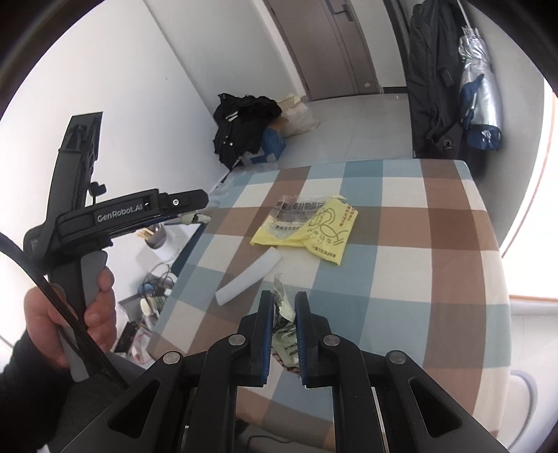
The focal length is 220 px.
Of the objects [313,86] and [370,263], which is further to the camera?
[313,86]

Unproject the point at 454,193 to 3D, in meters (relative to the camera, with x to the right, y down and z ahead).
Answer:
(0.233, -0.067, 0.220)

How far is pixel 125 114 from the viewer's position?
699 mm

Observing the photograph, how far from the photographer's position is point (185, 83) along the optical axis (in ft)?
3.049

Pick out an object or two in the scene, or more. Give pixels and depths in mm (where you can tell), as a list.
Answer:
- table [435, 261]: 187 mm
- yellow bag [321, 233]: 246 mm
- clear bag [296, 216]
- white foam strip [249, 278]: 260 mm

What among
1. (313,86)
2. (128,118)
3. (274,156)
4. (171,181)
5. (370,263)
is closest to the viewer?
(370,263)

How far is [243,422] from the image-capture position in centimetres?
15.9

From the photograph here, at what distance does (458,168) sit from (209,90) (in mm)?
1479

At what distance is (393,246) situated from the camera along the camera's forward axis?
221mm

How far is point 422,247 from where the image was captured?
0.204 meters

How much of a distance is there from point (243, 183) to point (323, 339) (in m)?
0.395

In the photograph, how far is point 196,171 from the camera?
1.157 metres

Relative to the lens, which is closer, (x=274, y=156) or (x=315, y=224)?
(x=315, y=224)

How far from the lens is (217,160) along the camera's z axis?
1279 millimetres

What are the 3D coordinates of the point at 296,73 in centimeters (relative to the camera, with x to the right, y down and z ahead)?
(14.4, -193.7, 190.5)

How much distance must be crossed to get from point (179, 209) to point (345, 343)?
16.3cm

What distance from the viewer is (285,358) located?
0.117 meters

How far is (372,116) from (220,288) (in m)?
1.738
